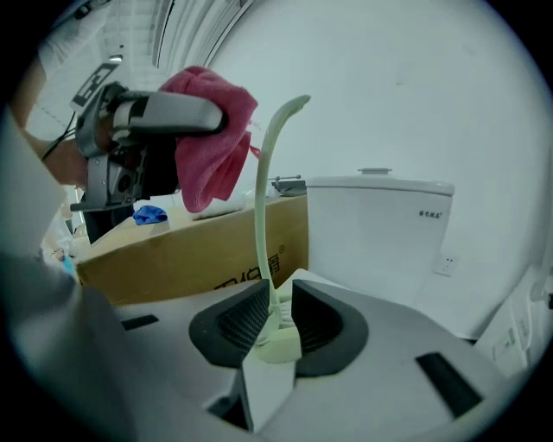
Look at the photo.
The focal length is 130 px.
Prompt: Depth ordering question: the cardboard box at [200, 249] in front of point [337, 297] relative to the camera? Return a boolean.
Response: False

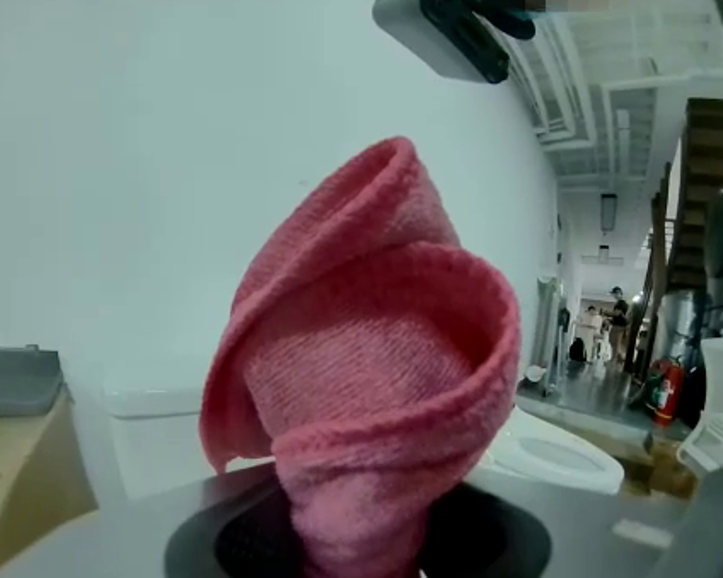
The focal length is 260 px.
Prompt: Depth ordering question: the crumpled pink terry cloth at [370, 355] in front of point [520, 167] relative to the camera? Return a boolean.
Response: True

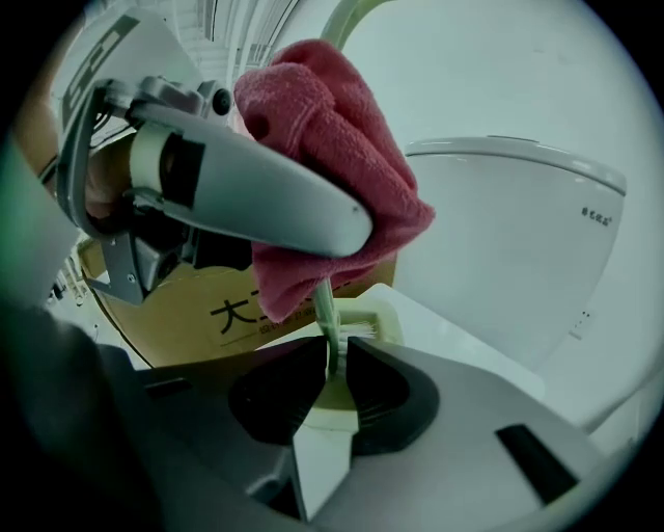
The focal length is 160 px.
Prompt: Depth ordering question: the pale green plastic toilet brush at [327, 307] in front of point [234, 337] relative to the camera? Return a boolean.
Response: True

